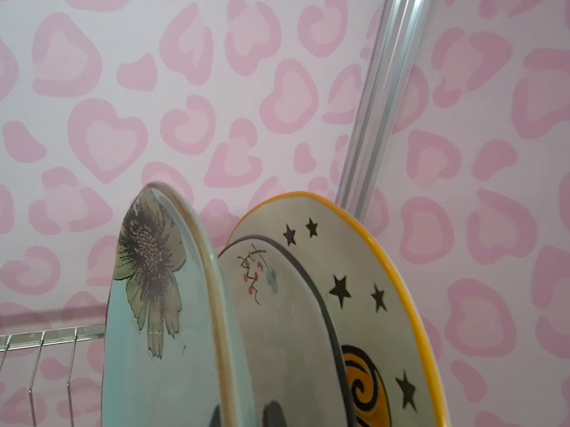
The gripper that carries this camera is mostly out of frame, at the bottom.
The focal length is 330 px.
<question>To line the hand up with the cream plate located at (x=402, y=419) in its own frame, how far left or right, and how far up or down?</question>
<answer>6.2 cm right, then 2.9 cm down</answer>
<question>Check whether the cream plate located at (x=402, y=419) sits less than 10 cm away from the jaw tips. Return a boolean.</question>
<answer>true</answer>
